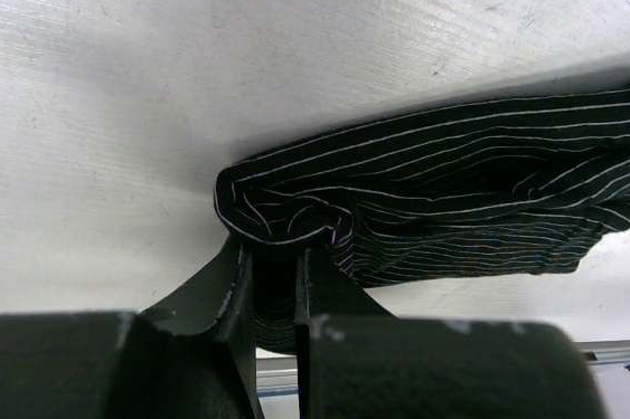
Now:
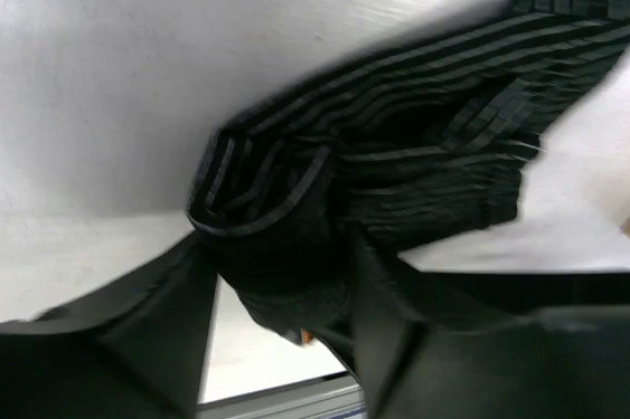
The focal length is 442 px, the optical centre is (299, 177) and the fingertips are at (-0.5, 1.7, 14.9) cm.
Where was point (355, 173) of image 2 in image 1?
[437, 206]
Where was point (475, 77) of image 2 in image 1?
[590, 144]
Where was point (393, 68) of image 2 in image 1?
[514, 121]
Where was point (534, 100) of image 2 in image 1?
out of view
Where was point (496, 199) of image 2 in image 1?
[562, 252]
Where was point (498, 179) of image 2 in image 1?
[573, 236]
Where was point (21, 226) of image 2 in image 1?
[100, 200]
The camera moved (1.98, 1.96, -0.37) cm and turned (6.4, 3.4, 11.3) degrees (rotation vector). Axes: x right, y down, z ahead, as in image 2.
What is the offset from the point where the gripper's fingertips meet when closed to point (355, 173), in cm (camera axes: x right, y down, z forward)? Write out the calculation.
Same point in image 1: (437, 206)
Lens distortion: small
Without the rotation = (437, 206) rotated by (-6.4, -3.4, -11.3) degrees = (418, 230)
Shift in x = 418 - 355 = 63 px
Pixels from centre = 418 - 299 = 119 px
Depth = (focal length * move right - pixels from centre * move ahead) / shift = (442 * 1.98 - 119 * (-0.37)) / 63 = (875.16 - (-44.03)) / 63 = 919.19 / 63 = 14.6 cm
Right of the camera = (x - centre x) * depth / focal length = (355 - 299) * 14.6 / 442 = 1.8 cm
Down from the camera = (y - centre y) * depth / focal length = (173 - 177) * 14.6 / 442 = -0.1 cm
From the fingertips = (right, down, depth) - fingertips = (1.8, -0.1, 14.6) - (-0.5, 1.7, 14.9) = (2.3, -1.8, -0.3) cm
Between the fingers? maybe
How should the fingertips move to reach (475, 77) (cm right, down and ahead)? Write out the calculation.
Same point in image 1: (590, 144)
Lens distortion: small
Without the rotation = (590, 144) rotated by (-6.4, -3.4, -11.3) degrees = (545, 142)
Shift in x = 545 - 475 = 70 px
Pixels from centre = 545 - 299 = 246 px
Depth = (focal length * move right - pixels from centre * move ahead) / shift = (442 * 1.98 - 246 * (-0.37)) / 70 = (875.16 - (-91.02)) / 70 = 966.18 / 70 = 13.8 cm
Right of the camera = (x - centre x) * depth / focal length = (475 - 299) * 13.8 / 442 = 5.5 cm
Down from the camera = (y - centre y) * depth / focal length = (77 - 177) * 13.8 / 442 = -3.1 cm
From the fingertips = (right, down, depth) - fingertips = (5.5, -3.1, 13.8) - (-0.5, 1.7, 14.9) = (6.0, -4.8, -1.1) cm
Between the fingers? no
